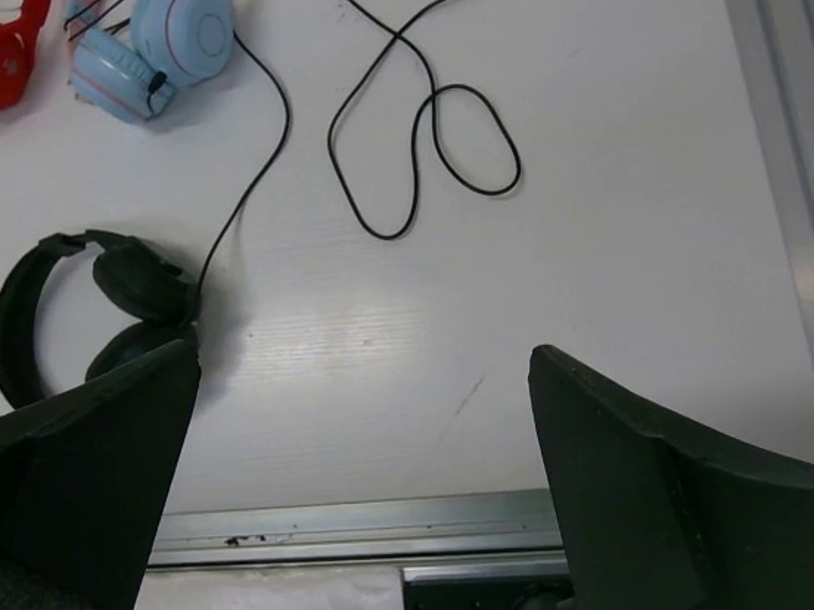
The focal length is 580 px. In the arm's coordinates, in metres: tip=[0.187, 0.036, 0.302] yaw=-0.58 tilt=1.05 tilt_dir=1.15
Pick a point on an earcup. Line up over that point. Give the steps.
Earcup: pixel (112, 78)
Going straight down, the gripper lands at: (478, 367)
Offset right in the picture: about -0.277 m
Offset up in the picture: about 0.225 m
Picture right, in the arm's axes = (cos(yaw), sin(yaw)) = (cos(-0.58), sin(-0.58)) = (0.836, -0.548)
Picture up, in the arm's axes = (-sin(yaw), cos(yaw)) = (0.548, 0.836)
Move = offset right * picture right + offset up * picture up = -0.277 * (0.836, -0.548) + 0.225 * (0.548, 0.836) = (-0.108, 0.340) m
Target = tip + move = (0.187, 0.036) + (-0.108, 0.340) = (0.079, 0.376) m
Length of the move = sqrt((-0.108)^2 + 0.340^2) = 0.357 m
Lined up to begin with (within 0.02 m)? 0.357 >= 0.02, so no
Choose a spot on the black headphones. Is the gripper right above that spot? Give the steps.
Black headphones: pixel (152, 289)
Going straight down, the gripper lands at: (478, 367)
Offset right in the picture: about -0.233 m
Offset up in the picture: about 0.055 m
Picture right, in the arm's axes = (cos(yaw), sin(yaw)) = (cos(-0.58), sin(-0.58)) = (0.836, -0.548)
Picture up, in the arm's axes = (-sin(yaw), cos(yaw)) = (0.548, 0.836)
Move = offset right * picture right + offset up * picture up = -0.233 * (0.836, -0.548) + 0.055 * (0.548, 0.836) = (-0.165, 0.174) m
Target = tip + move = (0.187, 0.036) + (-0.165, 0.174) = (0.022, 0.210) m
Length of the move = sqrt((-0.165)^2 + 0.174^2) = 0.240 m
Lined up (within 0.02 m)? 0.240 >= 0.02, so no
